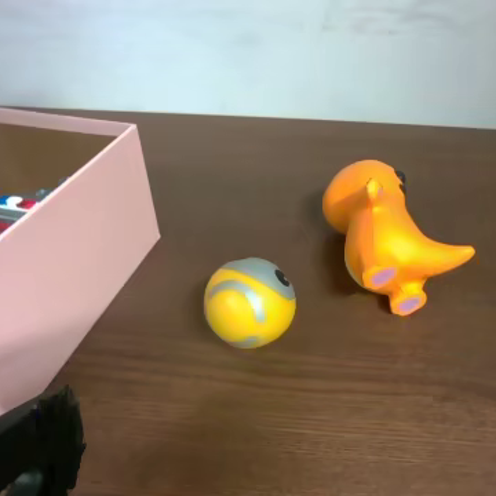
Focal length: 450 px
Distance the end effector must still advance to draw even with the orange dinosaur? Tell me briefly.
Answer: I'd say 205 millimeters.
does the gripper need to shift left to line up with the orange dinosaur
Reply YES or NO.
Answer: NO
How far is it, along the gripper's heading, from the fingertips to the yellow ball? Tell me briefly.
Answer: Close to 166 millimeters.
